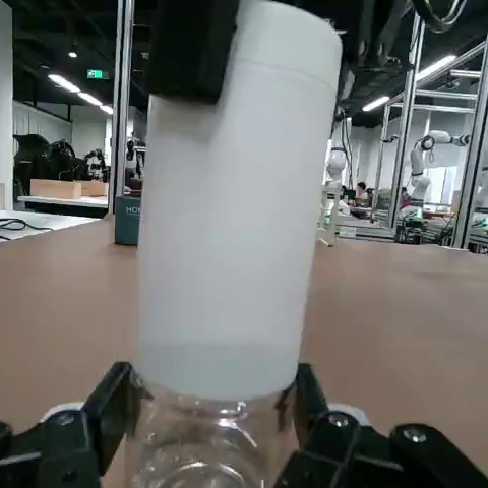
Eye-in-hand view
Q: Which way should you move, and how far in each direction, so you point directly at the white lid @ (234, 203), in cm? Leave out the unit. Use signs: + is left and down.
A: (-0.8, -6.9)
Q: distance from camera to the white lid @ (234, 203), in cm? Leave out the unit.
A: 11.3
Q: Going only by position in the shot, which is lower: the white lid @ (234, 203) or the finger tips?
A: the finger tips
